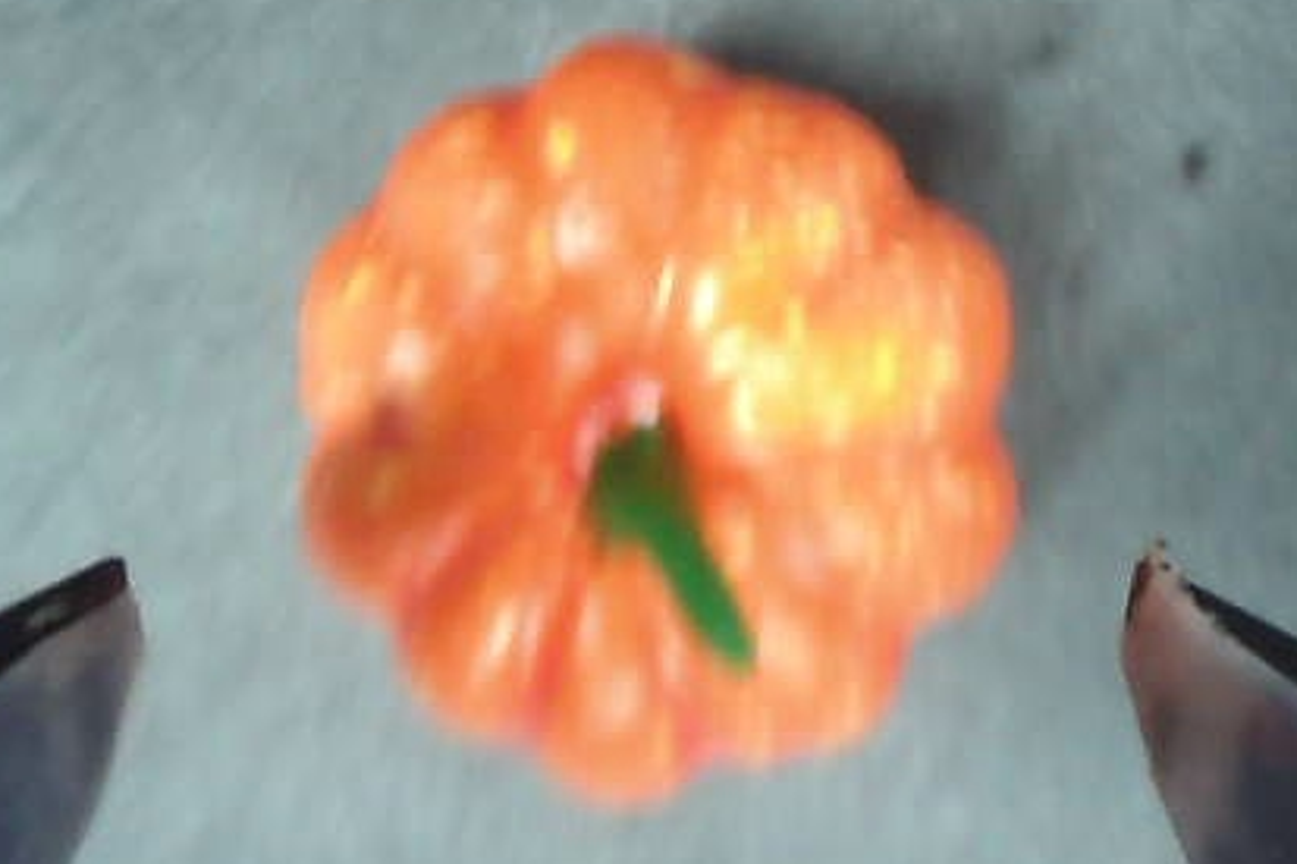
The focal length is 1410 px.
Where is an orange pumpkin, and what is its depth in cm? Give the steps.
Pixel: (657, 362)
Endpoints: (427, 701), (879, 137)
Size in the image = √((879 - 427)² + (701 - 137)²) = 723 px
Real size ≈ 7.7 cm
Depth = focal length × real size / size in the image = 1410 × 7.7 / 723 = 15.0 cm
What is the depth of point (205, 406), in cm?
20.1
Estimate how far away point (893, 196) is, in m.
0.150
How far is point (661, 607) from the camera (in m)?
0.146
